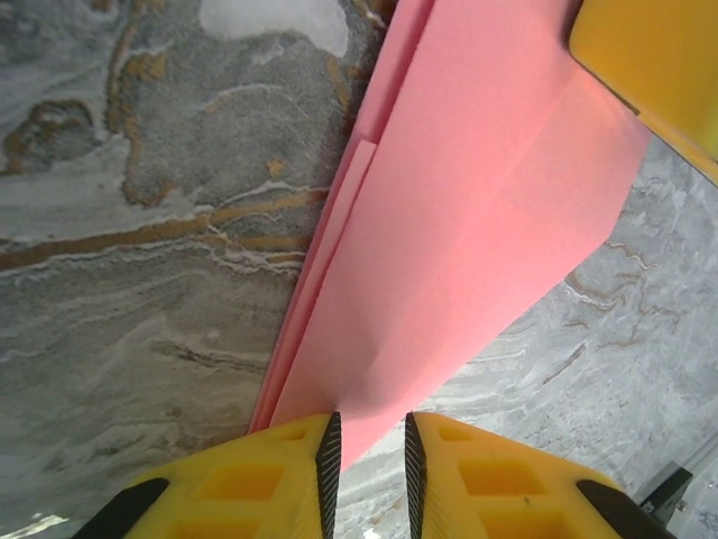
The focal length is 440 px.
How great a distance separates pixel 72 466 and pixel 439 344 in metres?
0.07

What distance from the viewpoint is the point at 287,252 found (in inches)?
2.89

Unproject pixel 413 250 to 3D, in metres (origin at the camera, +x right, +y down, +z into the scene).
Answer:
(0.010, -0.004, 0.088)

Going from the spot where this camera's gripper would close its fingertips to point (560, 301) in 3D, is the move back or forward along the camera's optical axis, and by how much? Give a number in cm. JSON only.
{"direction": "forward", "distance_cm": 4.4}

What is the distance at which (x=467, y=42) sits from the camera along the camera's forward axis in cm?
7.6

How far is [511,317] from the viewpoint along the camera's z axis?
12.1 cm

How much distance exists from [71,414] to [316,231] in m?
0.05

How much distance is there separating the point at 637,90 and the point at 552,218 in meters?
0.04

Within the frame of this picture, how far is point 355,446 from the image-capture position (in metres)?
0.10

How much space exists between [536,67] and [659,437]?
0.31 metres

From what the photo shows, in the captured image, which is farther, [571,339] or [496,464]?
[571,339]

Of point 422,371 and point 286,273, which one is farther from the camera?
point 422,371

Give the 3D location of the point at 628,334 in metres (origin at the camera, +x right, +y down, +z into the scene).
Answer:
(0.111, 0.027, 0.184)

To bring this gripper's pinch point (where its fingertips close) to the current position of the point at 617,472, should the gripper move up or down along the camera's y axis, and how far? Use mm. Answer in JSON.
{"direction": "down", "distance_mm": 89}

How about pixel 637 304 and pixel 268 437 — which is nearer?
pixel 268 437

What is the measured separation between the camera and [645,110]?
7.8 cm

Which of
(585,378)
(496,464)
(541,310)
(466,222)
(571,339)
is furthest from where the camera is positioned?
(585,378)

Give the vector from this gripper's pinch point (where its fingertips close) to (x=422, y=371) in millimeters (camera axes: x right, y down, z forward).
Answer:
(13, -11, 13)

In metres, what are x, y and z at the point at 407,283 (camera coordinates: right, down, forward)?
(0.009, 0.003, 0.091)

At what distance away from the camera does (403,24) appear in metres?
0.07

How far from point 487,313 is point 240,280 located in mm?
68

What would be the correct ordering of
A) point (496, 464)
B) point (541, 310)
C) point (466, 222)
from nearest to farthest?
1. point (496, 464)
2. point (466, 222)
3. point (541, 310)

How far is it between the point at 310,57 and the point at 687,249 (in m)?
0.19

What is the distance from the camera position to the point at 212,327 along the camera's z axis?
0.232ft

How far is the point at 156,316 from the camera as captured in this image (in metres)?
0.07

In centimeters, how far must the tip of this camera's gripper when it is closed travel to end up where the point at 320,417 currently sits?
1.4

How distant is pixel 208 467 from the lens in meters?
0.07
